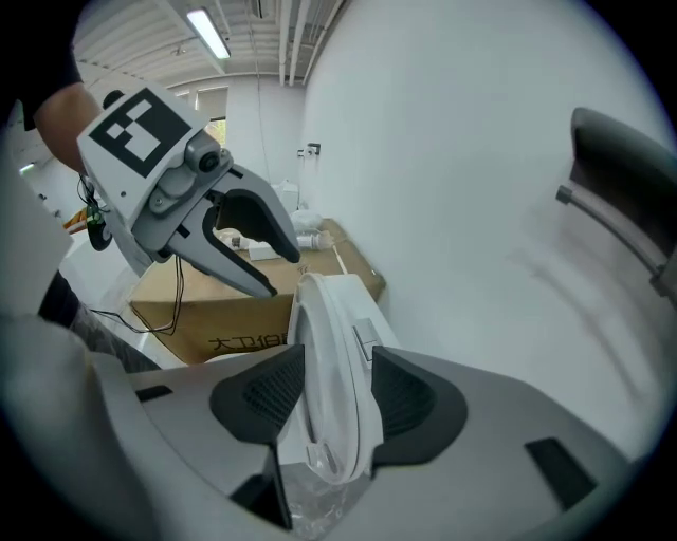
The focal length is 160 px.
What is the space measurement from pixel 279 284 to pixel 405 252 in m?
0.36

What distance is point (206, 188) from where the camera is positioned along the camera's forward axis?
103mm

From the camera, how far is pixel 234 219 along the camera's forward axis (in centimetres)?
16.3

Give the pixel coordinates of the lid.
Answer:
(333, 317)

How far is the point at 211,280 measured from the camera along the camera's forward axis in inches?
16.16

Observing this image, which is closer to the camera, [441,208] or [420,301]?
[441,208]

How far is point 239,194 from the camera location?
12.6cm

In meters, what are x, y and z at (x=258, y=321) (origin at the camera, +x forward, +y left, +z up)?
(0.447, 0.239, -0.161)

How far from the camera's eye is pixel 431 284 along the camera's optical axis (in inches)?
13.02

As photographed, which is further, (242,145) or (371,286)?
(242,145)

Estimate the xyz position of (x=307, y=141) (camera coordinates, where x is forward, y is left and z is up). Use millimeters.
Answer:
(1822, 407, 1750)

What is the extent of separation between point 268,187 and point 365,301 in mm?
264

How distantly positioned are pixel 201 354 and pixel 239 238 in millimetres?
491

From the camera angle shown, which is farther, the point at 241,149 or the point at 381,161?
the point at 241,149

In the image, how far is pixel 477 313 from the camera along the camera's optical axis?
226mm

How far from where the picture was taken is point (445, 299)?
293 millimetres

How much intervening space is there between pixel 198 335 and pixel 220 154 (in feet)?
1.91

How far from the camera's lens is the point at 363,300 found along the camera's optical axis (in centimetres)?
32.2
